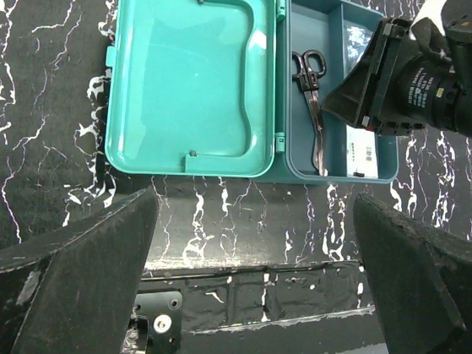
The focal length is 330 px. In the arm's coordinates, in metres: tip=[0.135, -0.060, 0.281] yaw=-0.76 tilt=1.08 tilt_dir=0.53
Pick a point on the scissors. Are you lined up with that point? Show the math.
Scissors: pixel (307, 77)
Where the gripper would land if lowered vertically: (149, 198)
Gap right in the image ≈ 0.146 m
Gap up in the image ≈ 0.136 m
Image right, in the arm's axes = (cos(yaw), sin(yaw)) = (cos(-0.76), sin(-0.76)) = (0.725, -0.689)
Image up, in the arm's axes = (-sin(yaw), cos(yaw)) = (0.689, 0.725)
Move = gap right * image right + gap up * image up = 0.146 * (0.725, -0.689) + 0.136 * (0.689, 0.725) = (0.200, -0.002) m
New position = tip + move = (0.135, -0.060) + (0.200, -0.002) = (0.335, -0.062) m
Distance to move = sqrt(0.200^2 + (-0.002)^2) = 0.200 m
Lined up (within 0.02 m)? 0.200 >= 0.02, so no
